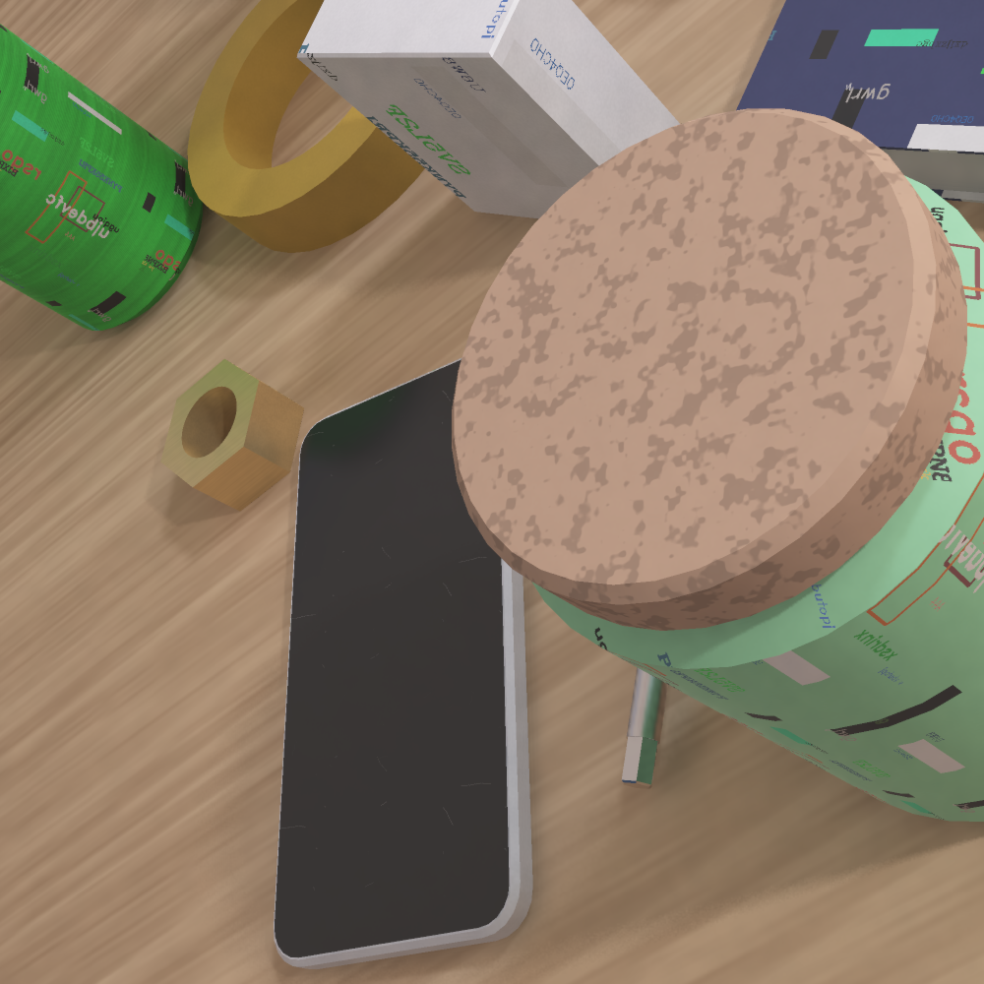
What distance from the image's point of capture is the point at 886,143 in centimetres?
31.0

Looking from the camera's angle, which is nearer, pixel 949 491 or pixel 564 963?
pixel 949 491

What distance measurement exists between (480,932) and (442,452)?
0.13 metres

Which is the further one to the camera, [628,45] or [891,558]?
[628,45]

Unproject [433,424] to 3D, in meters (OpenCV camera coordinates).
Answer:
(-0.016, -0.019, 0.385)

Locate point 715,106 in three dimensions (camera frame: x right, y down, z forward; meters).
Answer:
(0.061, -0.106, 0.378)

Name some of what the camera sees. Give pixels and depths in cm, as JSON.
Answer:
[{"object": "box", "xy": [487, 92], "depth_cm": 33.3}, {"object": "jar", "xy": [753, 441], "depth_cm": 17.1}]

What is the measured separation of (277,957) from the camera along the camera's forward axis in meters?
0.36

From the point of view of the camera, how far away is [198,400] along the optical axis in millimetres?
438

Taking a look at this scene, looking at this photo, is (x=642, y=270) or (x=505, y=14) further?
(x=505, y=14)

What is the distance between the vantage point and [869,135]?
12.36 inches

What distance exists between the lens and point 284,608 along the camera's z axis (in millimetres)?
406

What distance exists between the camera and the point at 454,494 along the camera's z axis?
370mm

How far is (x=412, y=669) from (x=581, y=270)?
176 millimetres

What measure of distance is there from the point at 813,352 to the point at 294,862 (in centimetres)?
23.3

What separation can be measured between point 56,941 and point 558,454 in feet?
0.97

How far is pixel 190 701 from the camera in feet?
1.36

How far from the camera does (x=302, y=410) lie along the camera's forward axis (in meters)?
0.43
